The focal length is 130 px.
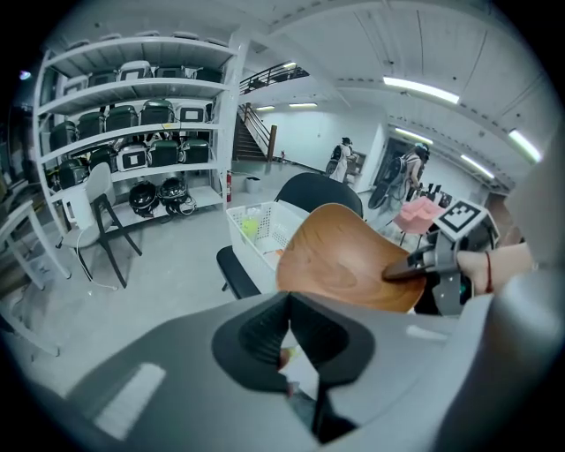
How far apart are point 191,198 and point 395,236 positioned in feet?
10.46

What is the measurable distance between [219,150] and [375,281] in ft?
6.60

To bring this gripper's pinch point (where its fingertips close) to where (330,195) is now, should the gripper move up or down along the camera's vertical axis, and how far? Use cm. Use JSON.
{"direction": "up", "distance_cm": 18.0}

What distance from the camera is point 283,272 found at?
0.717 ft

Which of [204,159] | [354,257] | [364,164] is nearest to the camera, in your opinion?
[354,257]

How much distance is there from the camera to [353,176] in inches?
135.30

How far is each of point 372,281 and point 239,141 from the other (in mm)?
5071

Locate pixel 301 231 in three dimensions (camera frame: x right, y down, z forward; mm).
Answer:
(28, 13, 260)

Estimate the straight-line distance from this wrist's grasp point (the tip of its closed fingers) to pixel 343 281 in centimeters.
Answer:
15.8

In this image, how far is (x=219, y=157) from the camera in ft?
5.13

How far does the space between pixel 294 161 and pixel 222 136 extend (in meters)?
4.06

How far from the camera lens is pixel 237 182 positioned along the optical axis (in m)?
2.18

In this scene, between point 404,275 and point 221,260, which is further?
point 221,260

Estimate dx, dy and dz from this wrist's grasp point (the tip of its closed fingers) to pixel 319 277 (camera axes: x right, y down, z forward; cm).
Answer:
(5.1, 4.3, 12.1)

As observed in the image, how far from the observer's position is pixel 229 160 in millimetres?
1695

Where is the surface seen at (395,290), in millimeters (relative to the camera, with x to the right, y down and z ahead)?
(183, 111, 175)

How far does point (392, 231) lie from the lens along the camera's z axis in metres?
2.13

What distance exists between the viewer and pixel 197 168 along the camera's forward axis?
3.827ft

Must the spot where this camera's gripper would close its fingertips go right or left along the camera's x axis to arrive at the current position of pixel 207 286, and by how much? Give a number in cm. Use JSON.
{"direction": "left", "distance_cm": 56.0}

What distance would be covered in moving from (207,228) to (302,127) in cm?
505.1

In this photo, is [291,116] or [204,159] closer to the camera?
[204,159]

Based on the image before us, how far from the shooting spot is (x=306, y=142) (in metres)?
4.46

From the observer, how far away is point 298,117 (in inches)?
169.46

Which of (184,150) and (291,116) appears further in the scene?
(291,116)

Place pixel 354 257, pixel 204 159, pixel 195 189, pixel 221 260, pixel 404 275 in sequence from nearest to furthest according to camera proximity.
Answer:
pixel 404 275, pixel 354 257, pixel 221 260, pixel 204 159, pixel 195 189

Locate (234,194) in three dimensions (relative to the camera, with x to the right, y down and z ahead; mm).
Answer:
(-903, -528, 2157)

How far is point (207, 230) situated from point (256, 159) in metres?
3.65
